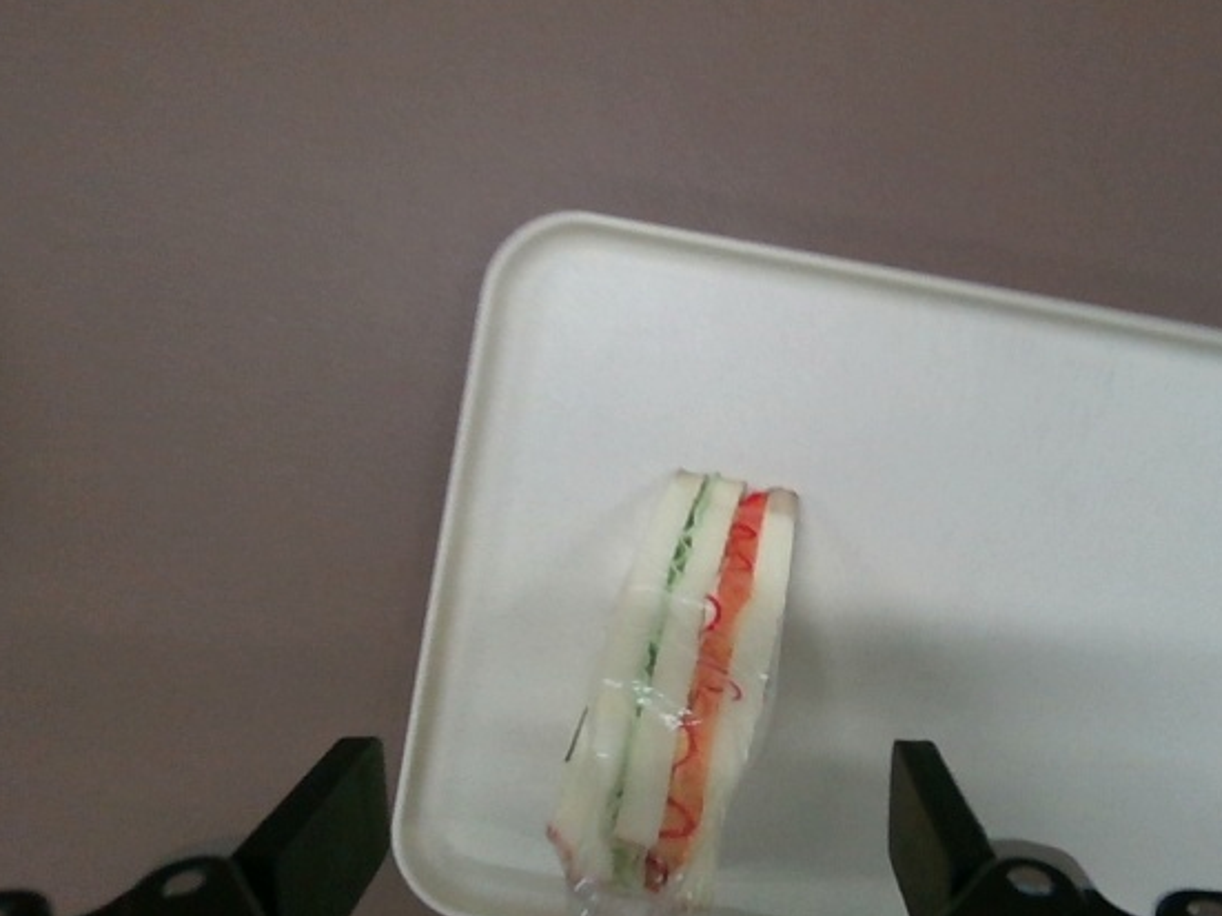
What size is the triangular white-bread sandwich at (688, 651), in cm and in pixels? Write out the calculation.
Actual size ≈ 14.3 cm
Edges: (619, 888), (739, 482)
Size in pixels = sqrt((739 - 619)^2 + (888 - 482)^2) = 423 px
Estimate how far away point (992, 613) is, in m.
0.320
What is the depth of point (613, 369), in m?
0.319
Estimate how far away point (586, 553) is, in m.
0.322
